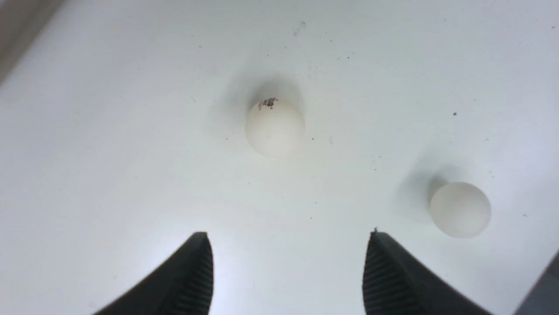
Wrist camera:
### How far off is pixel 424,88 from whoever took this picture? Answer in centimetres. No need to be exact. Say it as you would aloud.
Thirty centimetres.

### Is the gap between the camera and the printed ball at 274,126 smaller than 10 centimetres?
No.

### Find out if pixel 283,194 is farther than 50 centimetres from the camera
No.

### Determine the distance from pixel 256,256 to the printed ball at 274,126. Answer in centimetres. No need to be exact. Say it as you would aloud.
Ten centimetres.

